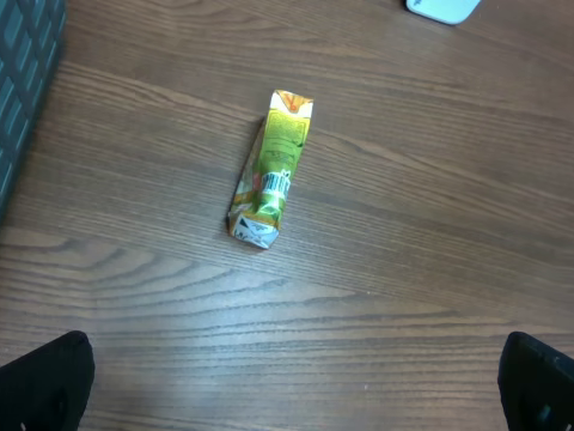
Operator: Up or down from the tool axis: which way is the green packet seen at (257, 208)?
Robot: down
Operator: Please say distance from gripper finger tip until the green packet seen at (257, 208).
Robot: 219 millimeters
